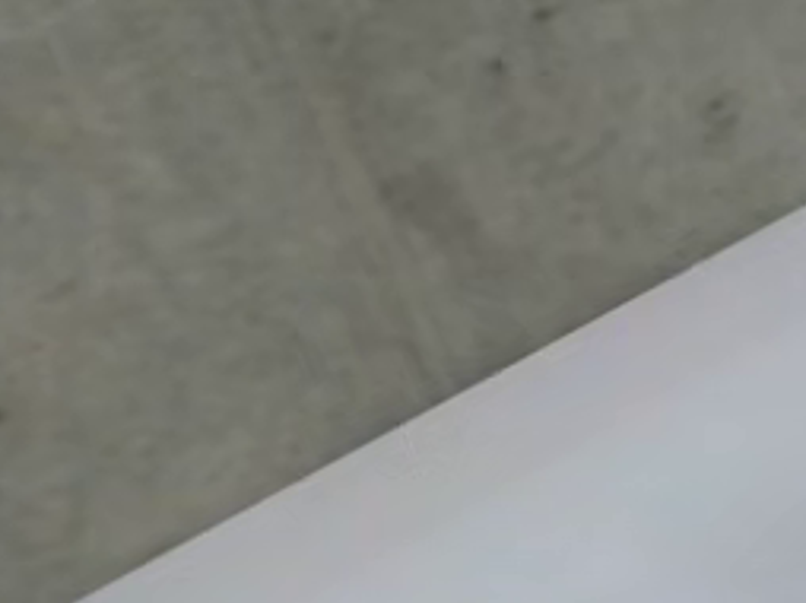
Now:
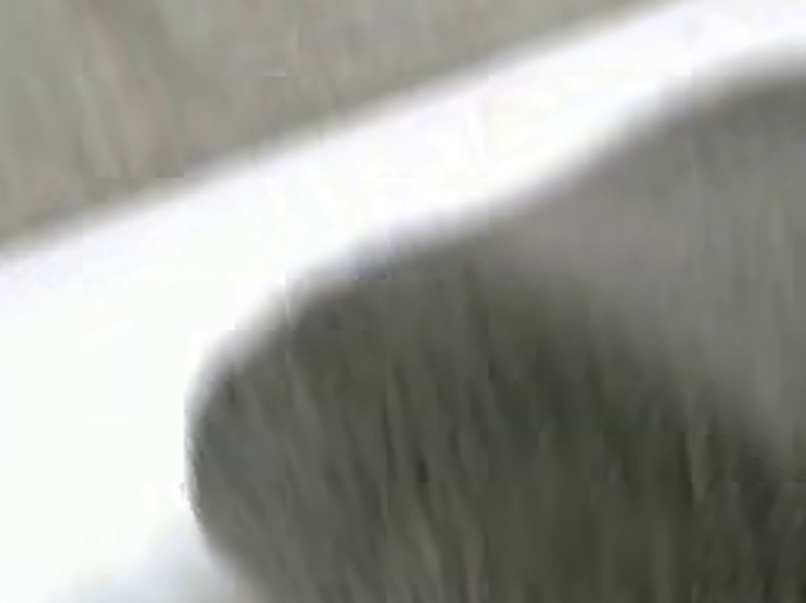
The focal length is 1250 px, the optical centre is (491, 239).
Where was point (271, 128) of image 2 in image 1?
[579, 308]
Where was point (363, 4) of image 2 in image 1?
[652, 182]
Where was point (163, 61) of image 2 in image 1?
[478, 258]
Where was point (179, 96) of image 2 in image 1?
[495, 288]
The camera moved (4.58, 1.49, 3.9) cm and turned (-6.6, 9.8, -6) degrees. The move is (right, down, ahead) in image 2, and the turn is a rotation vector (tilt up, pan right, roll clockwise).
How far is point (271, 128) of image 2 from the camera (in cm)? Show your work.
Same point in image 1: (579, 308)
Lens distortion: small
Corrected for the turn = (579, 308) rotated by (6.6, -9.8, 6) degrees = (365, 161)
Disparity in x = 365 - 271 = 94 px
Pixels from centre = 365 - 491 = -126 px
Depth = (focal length * move right - pixels from centre * move ahead) / disparity = (1250 * 4.58 - (-126) * 3.9) / 94 = (5725 - (-491.4)) / 94 = 6216.4 / 94 = 66.1 cm
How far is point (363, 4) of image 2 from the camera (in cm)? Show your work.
Same point in image 1: (652, 182)
Lens distortion: small
Corrected for the turn = (652, 182) rotated by (6.6, -9.8, 6) degrees = (451, 43)
Disparity in x = 451 - 363 = 88 px
Pixels from centre = 451 - 491 = -40 px
Depth = (focal length * move right - pixels from centre * move ahead) / disparity = (1250 * 4.58 - (-40) * 3.9) / 88 = (5725 - (-156)) / 88 = 5881 / 88 = 66.8 cm
